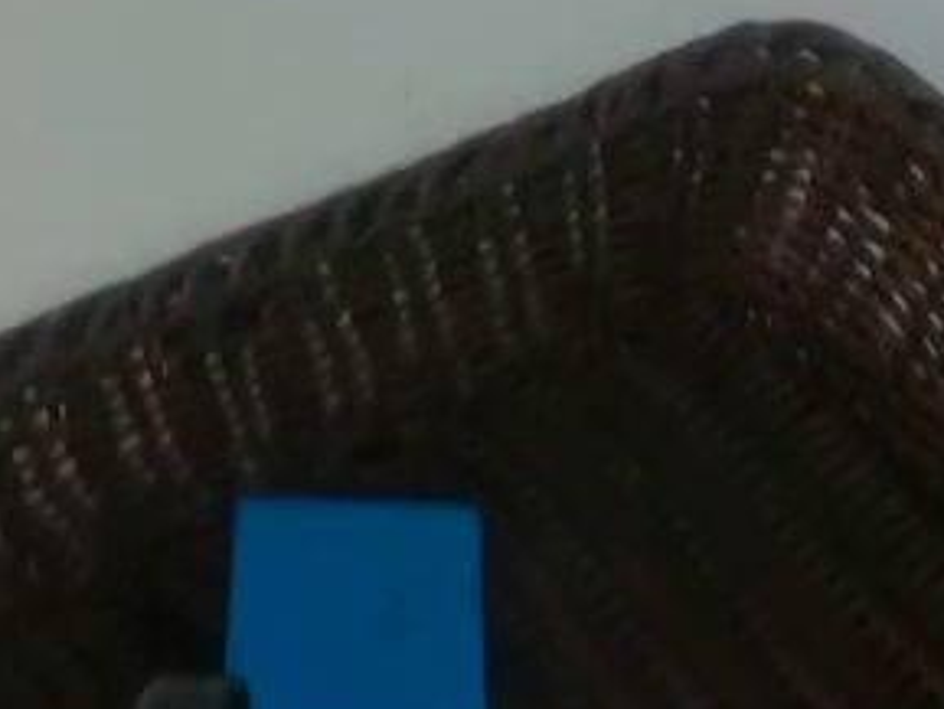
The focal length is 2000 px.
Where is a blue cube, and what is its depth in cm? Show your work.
Pixel: (354, 599)
Edge pixels: (230, 664), (481, 664)
Apparent span = 481 - 230 = 251 px
True span ~ 4.7 cm
Depth = focal length * true span / apparent span = 2000 * 4.7 / 251 = 37.5 cm
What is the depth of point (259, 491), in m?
0.46
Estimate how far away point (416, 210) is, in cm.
43.8
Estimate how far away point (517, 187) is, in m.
0.45
